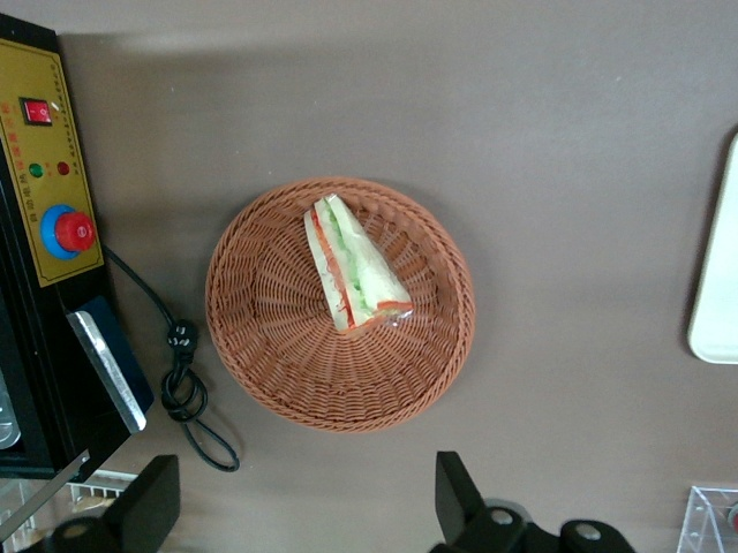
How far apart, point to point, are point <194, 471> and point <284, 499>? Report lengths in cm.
13.4 cm
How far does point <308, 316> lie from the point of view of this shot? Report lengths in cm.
53.0 cm
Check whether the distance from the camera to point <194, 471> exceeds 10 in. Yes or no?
yes
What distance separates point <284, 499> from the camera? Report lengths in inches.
24.7 in
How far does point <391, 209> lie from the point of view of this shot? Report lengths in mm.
455 mm
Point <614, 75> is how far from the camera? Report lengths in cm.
43.7 cm
